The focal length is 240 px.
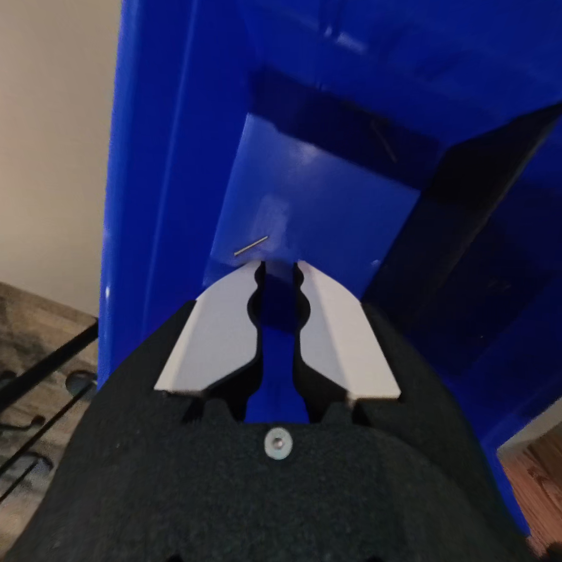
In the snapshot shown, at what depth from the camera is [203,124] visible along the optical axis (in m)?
0.118

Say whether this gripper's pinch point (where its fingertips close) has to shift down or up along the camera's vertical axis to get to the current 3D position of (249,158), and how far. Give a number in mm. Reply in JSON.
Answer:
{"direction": "up", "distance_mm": 79}

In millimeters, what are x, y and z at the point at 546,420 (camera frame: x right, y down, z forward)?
(273, 143, 242)

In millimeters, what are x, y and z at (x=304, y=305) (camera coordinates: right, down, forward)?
(10, 10, 98)

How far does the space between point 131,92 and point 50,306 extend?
1557 millimetres

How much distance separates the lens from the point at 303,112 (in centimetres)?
15.6

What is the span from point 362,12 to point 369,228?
118 millimetres

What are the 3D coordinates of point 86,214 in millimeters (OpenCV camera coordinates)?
(-162, -55, 197)

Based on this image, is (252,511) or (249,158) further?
(249,158)

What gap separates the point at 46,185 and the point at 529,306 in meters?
0.403

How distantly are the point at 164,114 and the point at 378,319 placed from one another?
0.373 ft

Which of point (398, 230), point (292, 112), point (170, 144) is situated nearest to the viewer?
point (170, 144)

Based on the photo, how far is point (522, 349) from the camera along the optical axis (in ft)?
0.618

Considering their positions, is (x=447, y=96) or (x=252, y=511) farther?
(x=447, y=96)

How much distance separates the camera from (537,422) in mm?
244

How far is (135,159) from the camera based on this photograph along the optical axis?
8.7 cm

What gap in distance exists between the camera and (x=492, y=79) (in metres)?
0.091

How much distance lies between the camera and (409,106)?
0.426 feet

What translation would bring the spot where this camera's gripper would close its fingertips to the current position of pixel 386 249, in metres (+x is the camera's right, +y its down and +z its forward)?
(0.084, -0.015, 0.042)

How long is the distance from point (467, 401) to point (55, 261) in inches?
15.63

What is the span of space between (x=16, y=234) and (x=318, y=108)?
274 millimetres

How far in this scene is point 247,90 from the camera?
5.74 inches

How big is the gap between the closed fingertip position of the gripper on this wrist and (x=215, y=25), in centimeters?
10.9

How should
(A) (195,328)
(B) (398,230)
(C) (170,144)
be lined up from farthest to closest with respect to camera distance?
(B) (398,230)
(C) (170,144)
(A) (195,328)

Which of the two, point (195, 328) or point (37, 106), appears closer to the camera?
point (195, 328)

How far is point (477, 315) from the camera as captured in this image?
7.93 inches

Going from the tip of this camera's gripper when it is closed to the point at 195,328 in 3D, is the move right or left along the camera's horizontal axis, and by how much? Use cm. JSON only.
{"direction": "left", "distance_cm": 2.9}
